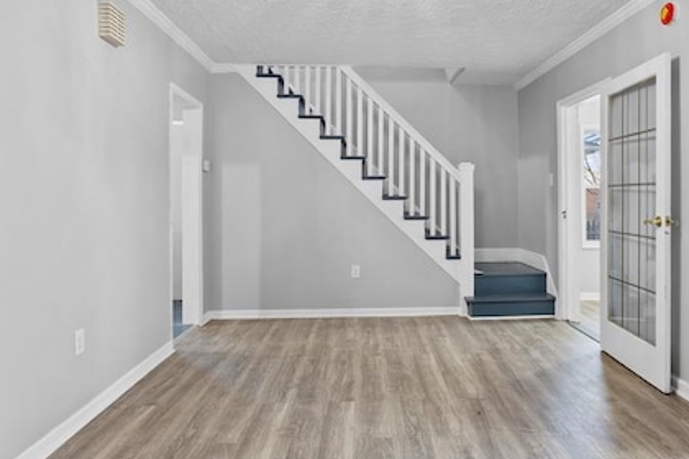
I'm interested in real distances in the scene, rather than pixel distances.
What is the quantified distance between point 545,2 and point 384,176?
2532 mm

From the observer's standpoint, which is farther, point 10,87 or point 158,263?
point 158,263

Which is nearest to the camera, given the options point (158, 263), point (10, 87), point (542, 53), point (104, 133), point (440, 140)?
point (10, 87)

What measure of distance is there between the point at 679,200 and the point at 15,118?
3519mm

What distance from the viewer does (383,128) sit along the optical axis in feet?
19.4

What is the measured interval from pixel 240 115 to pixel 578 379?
158 inches

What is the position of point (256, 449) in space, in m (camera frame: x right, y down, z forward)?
(-0.41, 1.05, 2.63)

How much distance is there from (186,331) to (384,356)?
199 centimetres

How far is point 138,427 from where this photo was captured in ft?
9.74

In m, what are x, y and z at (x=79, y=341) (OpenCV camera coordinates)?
(-1.39, 0.59, 2.99)

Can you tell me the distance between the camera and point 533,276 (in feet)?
18.2

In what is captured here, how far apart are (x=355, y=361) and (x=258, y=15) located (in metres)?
2.65

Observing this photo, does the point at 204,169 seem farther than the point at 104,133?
Yes

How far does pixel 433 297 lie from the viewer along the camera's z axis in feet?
18.5

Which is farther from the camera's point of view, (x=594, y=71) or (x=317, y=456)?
(x=594, y=71)

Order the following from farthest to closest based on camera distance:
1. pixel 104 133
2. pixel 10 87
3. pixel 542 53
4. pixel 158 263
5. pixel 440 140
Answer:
pixel 440 140, pixel 542 53, pixel 158 263, pixel 104 133, pixel 10 87

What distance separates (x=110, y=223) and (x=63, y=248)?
0.54 m

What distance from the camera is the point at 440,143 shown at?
6736 millimetres

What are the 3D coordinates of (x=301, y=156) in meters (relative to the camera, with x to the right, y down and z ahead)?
(-0.44, -0.75, 5.67)

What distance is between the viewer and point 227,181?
572cm

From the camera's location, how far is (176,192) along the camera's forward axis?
7.26 m

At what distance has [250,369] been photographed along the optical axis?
3959 mm

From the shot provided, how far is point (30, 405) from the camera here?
8.40 feet
